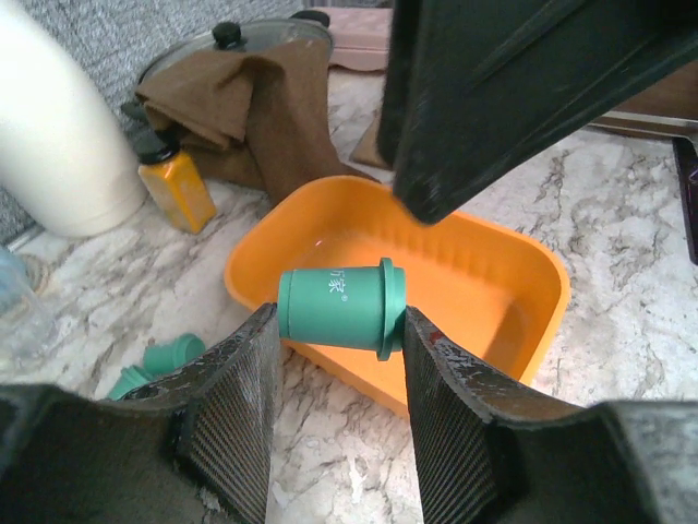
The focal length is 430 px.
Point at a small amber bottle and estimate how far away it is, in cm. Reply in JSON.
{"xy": [176, 186], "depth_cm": 42.4}
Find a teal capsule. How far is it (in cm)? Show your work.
Pixel: (339, 309)
Edge pixels: (277, 309), (405, 309)
Size in the image = 405 - 277 = 128 px
True size ≈ 4.2 cm
Depth = focal length * true size / size in the image = 430 * 4.2 / 128 = 14.1 cm
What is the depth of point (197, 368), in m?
0.09
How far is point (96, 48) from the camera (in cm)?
55.9
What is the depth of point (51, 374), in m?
0.38
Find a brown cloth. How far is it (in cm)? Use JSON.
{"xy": [263, 109], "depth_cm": 42.1}
